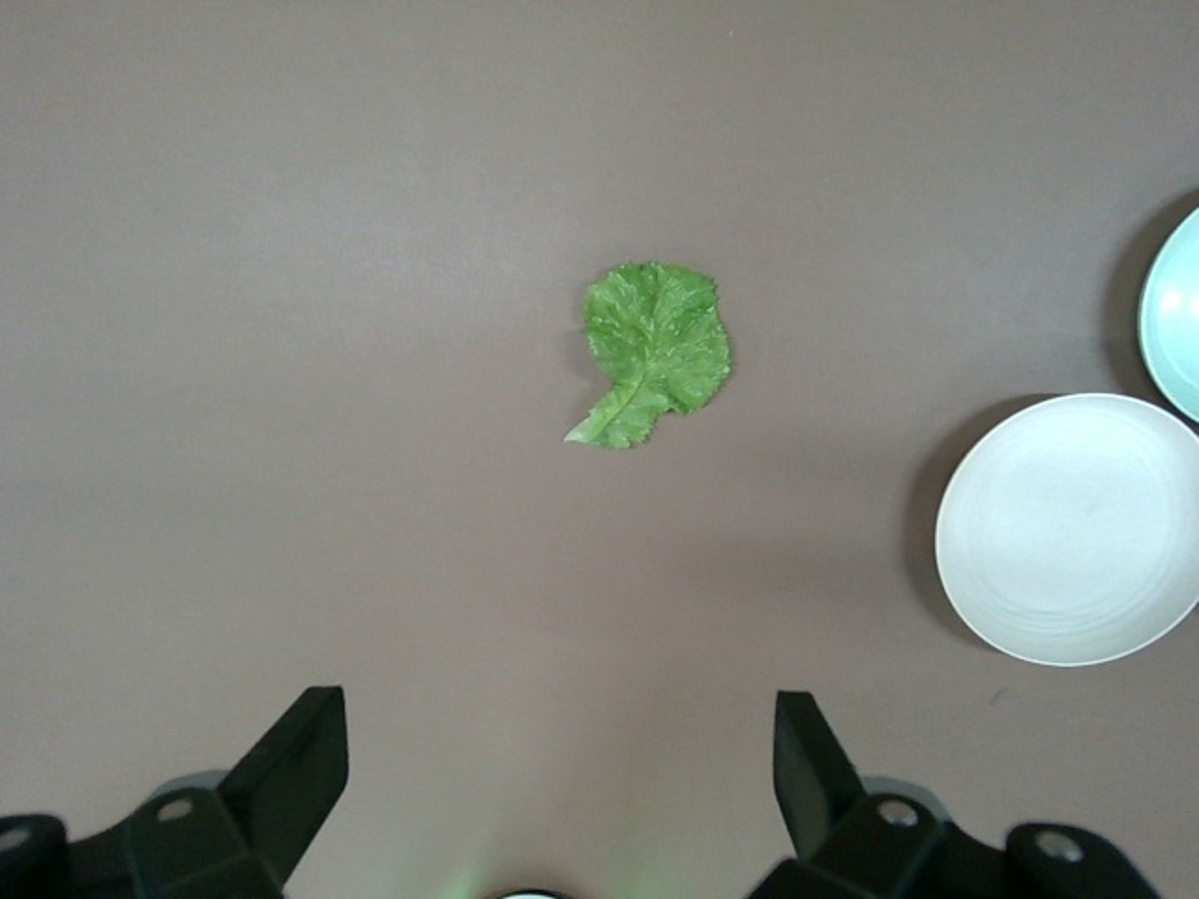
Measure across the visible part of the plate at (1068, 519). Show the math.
Physical span ~ 22.4 cm
Edges: (1066, 396), (1066, 663)
Apparent span = 663 - 396 = 267 px
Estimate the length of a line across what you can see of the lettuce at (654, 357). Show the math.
Physical span ~ 14.2 cm
Edges: (643, 439), (667, 264)
Apparent span = sqrt((667 - 643)**2 + (439 - 264)**2) = 177 px
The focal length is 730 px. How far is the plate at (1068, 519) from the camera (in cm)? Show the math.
Depth = focal length * physical span / apparent span = 730 * 22.4 / 267 = 61.2 cm
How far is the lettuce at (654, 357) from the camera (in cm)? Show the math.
Depth = focal length * physical span / apparent span = 730 * 14.2 / 177 = 58.6 cm
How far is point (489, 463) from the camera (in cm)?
61.8
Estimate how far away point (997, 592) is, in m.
0.605
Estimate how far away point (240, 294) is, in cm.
60.4
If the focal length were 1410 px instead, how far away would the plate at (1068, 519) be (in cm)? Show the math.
Depth = focal length * physical span / apparent span = 1410 * 22.4 / 267 = 118.3 cm
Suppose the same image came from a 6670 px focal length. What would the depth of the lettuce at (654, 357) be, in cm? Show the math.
Depth = focal length * physical span / apparent span = 6670 * 14.2 / 177 = 535.1 cm
